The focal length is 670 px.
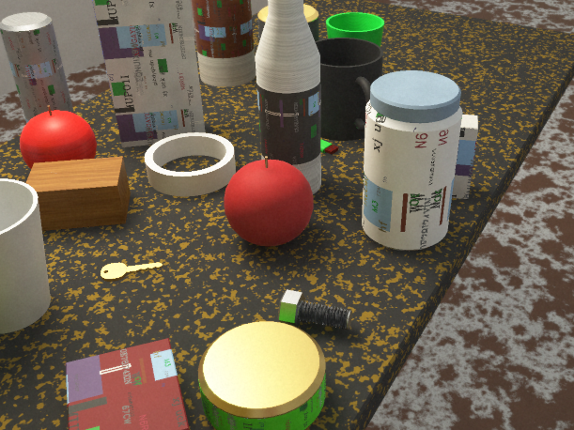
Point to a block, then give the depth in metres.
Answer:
(81, 192), 0.620 metres

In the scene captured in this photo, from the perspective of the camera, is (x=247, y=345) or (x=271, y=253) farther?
(x=271, y=253)

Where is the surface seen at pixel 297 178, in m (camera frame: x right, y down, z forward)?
(0.009, -0.031, 0.577)

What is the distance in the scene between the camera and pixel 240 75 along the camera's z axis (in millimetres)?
895

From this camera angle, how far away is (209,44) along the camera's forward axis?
87.0cm

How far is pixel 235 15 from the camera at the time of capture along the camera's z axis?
2.786 ft

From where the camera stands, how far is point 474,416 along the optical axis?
4.852ft

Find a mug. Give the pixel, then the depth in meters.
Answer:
(347, 84), 0.727 meters

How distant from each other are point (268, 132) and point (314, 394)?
287mm

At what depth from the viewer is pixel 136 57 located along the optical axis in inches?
28.03

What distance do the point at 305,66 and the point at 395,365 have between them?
0.272 meters

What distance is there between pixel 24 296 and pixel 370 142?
0.296 metres

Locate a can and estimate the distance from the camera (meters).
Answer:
(36, 63), 0.732 meters

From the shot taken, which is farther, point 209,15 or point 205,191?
point 209,15

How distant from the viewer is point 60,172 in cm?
64.2

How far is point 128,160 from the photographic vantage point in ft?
2.444

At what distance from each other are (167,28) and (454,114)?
32.7cm

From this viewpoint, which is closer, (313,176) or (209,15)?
(313,176)

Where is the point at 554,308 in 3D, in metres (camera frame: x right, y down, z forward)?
(0.722, 0.252, 1.754)

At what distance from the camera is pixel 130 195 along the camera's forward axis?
0.685m
